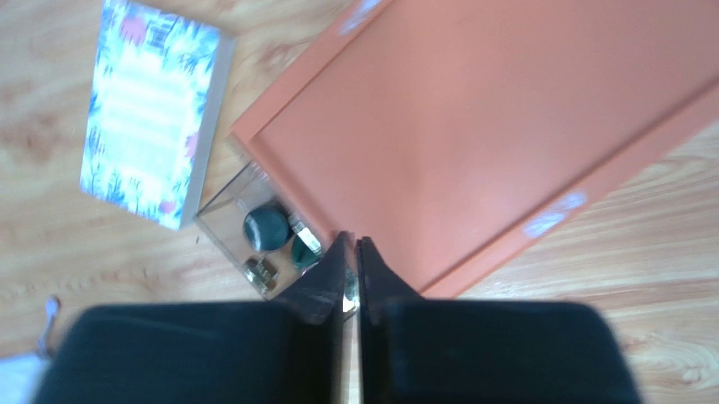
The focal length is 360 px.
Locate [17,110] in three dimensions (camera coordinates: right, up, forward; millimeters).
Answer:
(-387, 103, 411)

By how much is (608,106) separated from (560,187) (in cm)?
4.6

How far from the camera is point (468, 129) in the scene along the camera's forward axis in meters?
0.20

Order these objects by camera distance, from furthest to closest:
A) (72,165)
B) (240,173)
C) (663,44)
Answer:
(72,165) > (240,173) > (663,44)

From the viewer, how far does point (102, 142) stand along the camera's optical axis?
37.4cm

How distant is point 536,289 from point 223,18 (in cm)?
40.2

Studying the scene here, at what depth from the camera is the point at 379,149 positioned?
0.21 metres

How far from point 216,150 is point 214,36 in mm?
110

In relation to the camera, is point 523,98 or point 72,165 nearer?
point 523,98

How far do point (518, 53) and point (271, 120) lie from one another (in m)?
0.14

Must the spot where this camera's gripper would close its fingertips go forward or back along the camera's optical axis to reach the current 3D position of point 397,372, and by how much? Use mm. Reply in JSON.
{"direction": "back", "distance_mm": 116}

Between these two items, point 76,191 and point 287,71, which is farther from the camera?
point 76,191

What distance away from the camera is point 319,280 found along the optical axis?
0.09 meters

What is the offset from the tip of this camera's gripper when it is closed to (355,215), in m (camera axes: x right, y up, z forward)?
(0.001, 0.008, 0.065)

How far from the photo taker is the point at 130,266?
1.395ft

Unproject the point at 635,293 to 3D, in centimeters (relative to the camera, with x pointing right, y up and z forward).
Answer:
(26.1, -8.7, 33.4)

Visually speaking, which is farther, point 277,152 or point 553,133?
point 277,152

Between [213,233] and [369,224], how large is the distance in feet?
0.80

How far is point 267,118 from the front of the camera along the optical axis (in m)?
0.21

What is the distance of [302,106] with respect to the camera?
20.8 cm

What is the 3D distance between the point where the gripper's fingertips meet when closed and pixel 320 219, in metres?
0.07

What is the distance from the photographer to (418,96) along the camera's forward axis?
197mm

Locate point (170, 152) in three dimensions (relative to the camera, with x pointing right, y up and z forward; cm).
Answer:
(-18.4, 4.8, 35.8)

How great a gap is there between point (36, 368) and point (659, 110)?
2.289 feet

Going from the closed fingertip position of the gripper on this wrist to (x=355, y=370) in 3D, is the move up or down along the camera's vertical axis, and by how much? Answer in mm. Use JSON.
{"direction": "down", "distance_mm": 171}

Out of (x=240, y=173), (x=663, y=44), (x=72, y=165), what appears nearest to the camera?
(x=663, y=44)

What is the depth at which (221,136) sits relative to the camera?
0.37 metres
